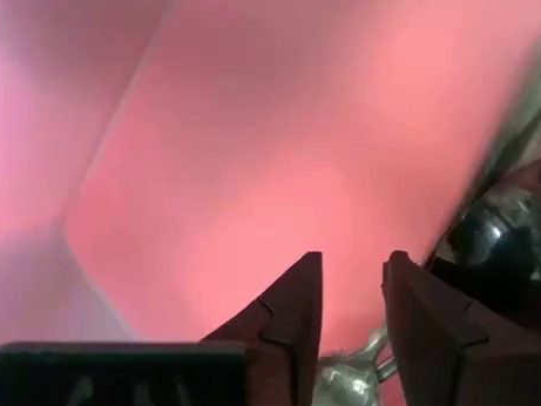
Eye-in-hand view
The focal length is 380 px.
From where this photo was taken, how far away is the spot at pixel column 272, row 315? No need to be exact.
I'd say 69 mm.

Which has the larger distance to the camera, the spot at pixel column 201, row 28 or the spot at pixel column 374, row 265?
The spot at pixel column 201, row 28, it's more distant.

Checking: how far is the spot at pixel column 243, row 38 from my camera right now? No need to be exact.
Close to 211 mm.

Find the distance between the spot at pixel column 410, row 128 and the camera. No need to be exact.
Roughly 163 mm.

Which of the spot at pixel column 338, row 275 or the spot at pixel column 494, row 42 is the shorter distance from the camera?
That's the spot at pixel column 494, row 42.

